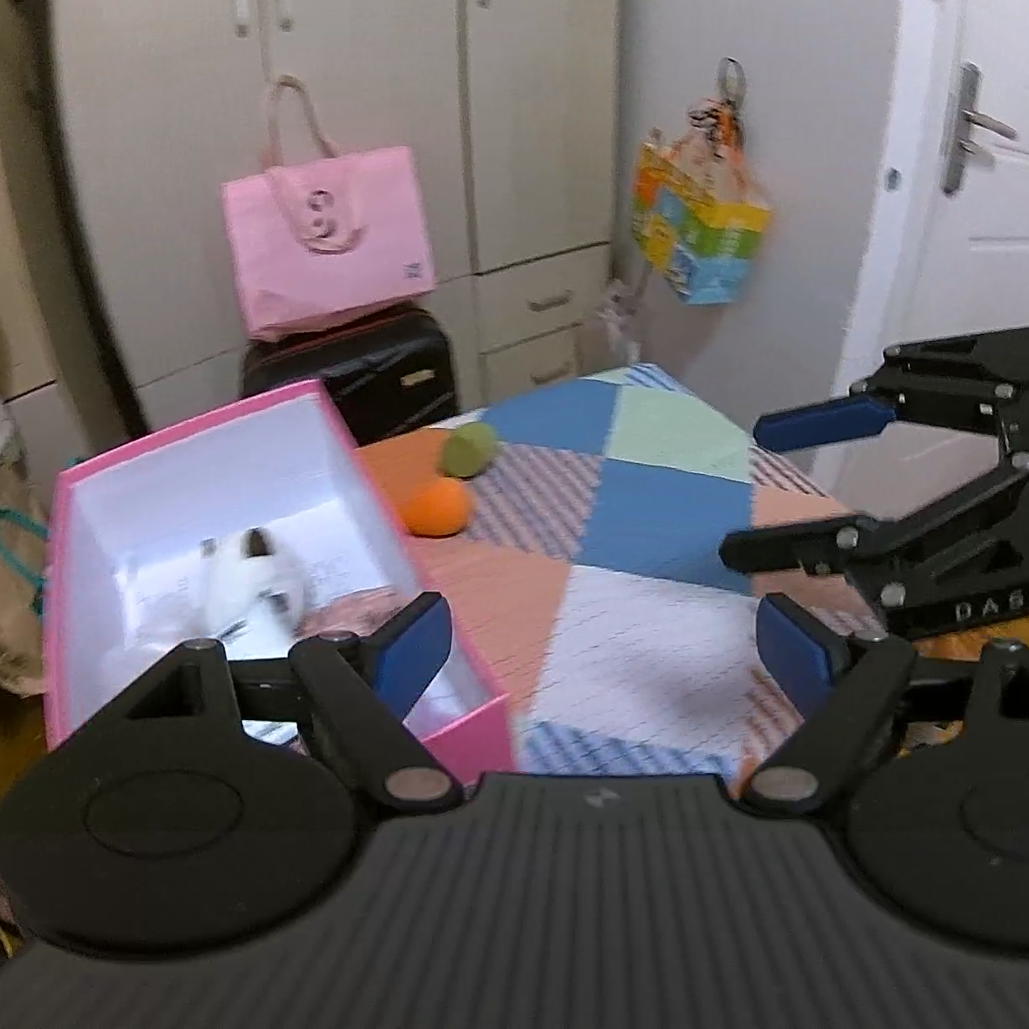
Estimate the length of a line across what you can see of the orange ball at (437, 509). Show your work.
True size ≈ 3.9 cm
Opposite edges: (425, 485), (450, 535)
Size in pixels = √((450 − 425)² + (535 − 485)²) = 56 px
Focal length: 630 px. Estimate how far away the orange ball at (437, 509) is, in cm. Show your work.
Distance = focal length × true size / size in pixels = 630 × 3.9 / 56 = 43.9 cm
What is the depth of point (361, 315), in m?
0.936
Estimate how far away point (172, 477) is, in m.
0.360
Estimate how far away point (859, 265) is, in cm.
83.1
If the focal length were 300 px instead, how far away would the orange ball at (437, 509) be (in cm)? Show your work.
Distance = focal length × true size / size in pixels = 300 × 3.9 / 56 = 20.9 cm
